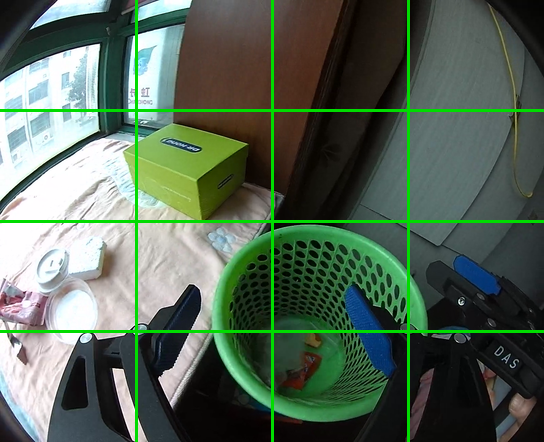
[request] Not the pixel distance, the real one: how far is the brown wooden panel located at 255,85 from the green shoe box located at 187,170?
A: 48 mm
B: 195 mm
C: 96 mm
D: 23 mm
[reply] B
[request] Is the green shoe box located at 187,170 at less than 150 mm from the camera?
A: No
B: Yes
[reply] A
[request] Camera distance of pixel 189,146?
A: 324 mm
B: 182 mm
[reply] A
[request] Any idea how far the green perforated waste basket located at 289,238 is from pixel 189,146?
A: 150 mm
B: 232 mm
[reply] B
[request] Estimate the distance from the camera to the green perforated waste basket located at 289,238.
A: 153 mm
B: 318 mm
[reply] B
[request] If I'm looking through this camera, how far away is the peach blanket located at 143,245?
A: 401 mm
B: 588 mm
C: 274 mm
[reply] C
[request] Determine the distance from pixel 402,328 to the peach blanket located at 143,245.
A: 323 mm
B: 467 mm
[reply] A
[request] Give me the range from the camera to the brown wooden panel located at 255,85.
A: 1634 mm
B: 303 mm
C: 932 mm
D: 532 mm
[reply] B
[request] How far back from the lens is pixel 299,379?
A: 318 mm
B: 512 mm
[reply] A
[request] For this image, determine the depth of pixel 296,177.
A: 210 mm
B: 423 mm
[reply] B
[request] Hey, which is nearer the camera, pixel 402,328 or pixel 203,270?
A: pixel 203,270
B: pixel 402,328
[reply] B
